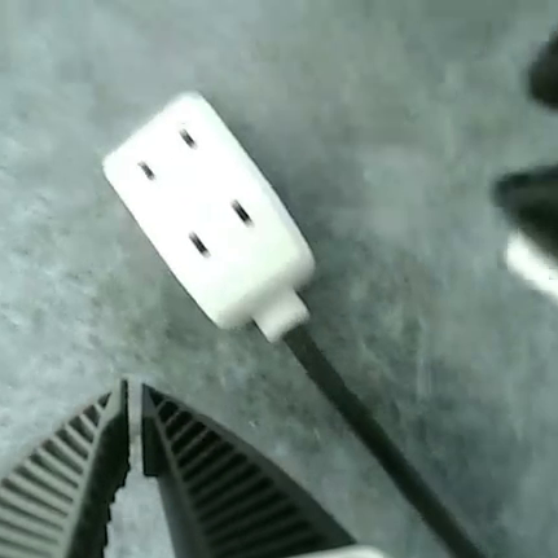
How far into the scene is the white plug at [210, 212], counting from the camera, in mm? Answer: about 135 mm
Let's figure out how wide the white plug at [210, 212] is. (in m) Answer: about 0.029 m
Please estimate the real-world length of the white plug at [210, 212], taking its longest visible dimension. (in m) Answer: about 0.059 m
